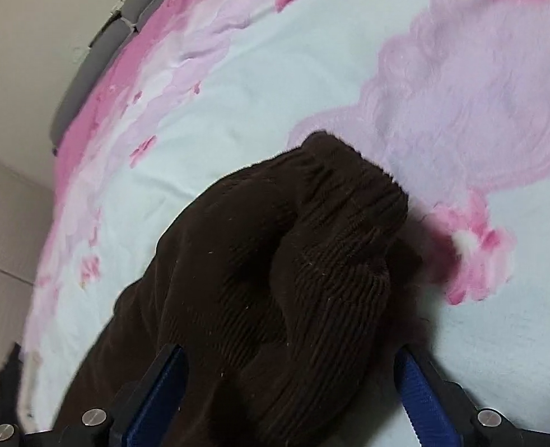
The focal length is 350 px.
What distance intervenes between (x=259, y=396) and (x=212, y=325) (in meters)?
0.031

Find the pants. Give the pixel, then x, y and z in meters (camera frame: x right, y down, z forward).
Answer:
(285, 250), at (0.003, 0.008, 0.107)

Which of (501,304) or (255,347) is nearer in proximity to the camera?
(501,304)

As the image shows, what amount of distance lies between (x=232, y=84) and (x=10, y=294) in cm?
194.7

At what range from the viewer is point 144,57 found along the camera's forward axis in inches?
46.24

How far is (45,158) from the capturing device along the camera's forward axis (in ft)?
7.021

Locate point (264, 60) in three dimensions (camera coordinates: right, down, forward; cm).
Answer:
(-1.0, -13.8, 26.9)

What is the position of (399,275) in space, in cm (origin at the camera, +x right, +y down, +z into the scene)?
(4.3, 1.8, 11.5)

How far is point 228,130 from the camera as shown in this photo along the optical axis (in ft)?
0.874

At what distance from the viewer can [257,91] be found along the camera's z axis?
25.4 cm

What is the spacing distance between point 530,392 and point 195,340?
11.2 cm

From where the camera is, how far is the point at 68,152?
1500 mm

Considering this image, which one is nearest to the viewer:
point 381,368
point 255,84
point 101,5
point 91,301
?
point 381,368

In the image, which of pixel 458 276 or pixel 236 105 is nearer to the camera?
pixel 458 276

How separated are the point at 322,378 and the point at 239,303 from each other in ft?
0.130

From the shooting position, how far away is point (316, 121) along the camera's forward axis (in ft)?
0.647

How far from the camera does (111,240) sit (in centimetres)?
35.7

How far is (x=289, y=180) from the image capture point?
11.9 centimetres
